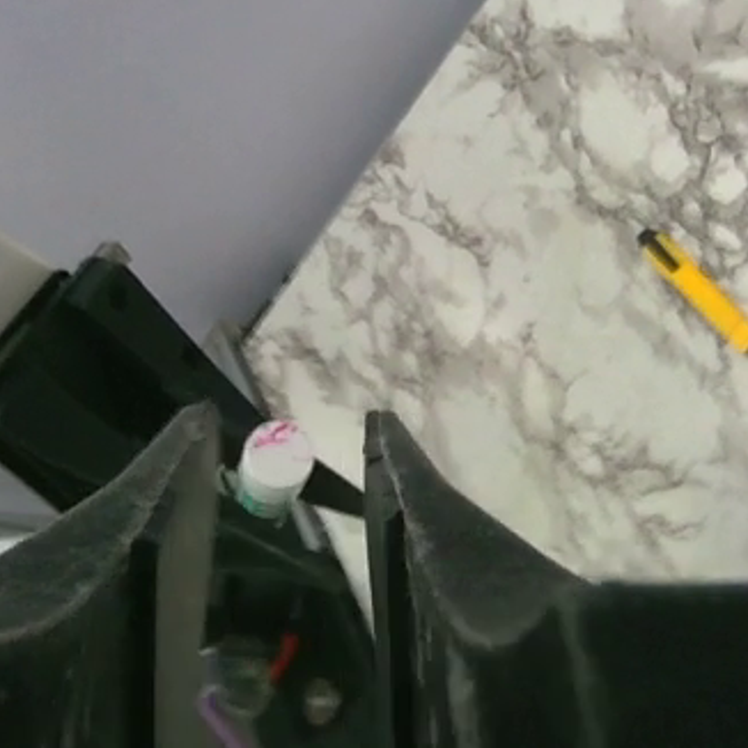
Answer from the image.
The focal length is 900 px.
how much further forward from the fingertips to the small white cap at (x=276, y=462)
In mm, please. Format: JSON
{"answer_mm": 53}
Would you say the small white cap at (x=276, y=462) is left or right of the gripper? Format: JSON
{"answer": "left"}
